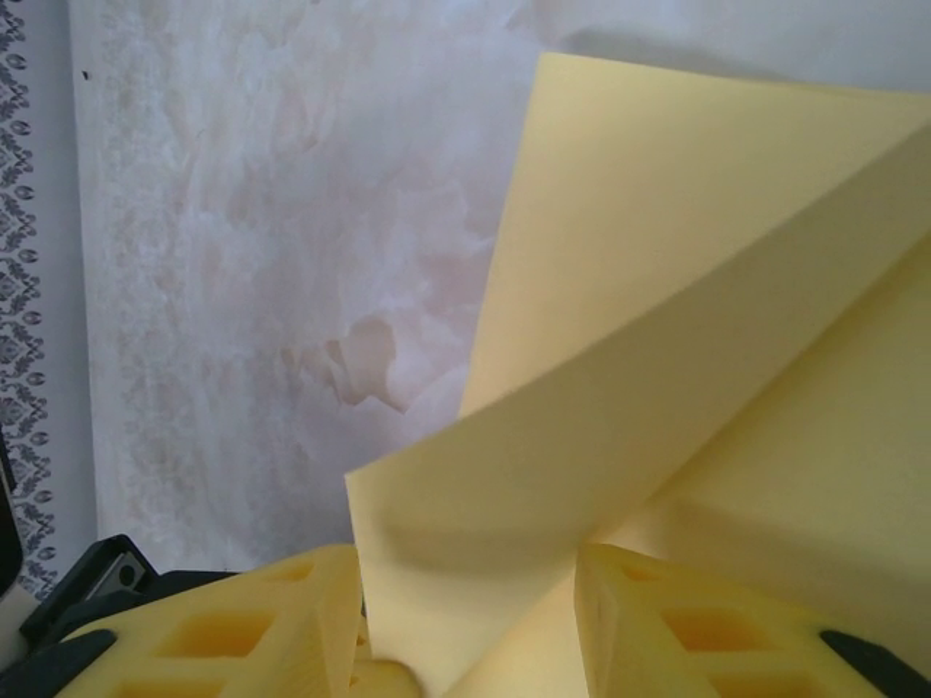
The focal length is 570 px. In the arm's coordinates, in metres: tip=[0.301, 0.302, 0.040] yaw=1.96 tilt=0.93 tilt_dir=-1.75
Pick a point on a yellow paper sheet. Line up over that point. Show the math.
Yellow paper sheet: at (696, 221)
Going straight down, the gripper lands at: (500, 560)
Gap right in the picture: about 0.026 m
Gap up in the picture: about 0.056 m
Picture right, in the arm's axes = (cos(yaw), sin(yaw)) = (cos(1.96), sin(1.96)) = (-0.379, 0.925)
Picture up, in the arm's axes = (-sin(yaw), cos(yaw)) = (-0.925, -0.379)
Move = gap right * picture right + gap up * picture up = 0.026 * (-0.379, 0.925) + 0.056 * (-0.925, -0.379) = (-0.062, 0.003) m
New position = tip + move = (0.301, 0.302) + (-0.062, 0.003) = (0.239, 0.305) m
Distance to move = sqrt((-0.062)^2 + 0.003^2) = 0.062 m
Lined up already (within 0.02 m)? 0.062 >= 0.02, so no
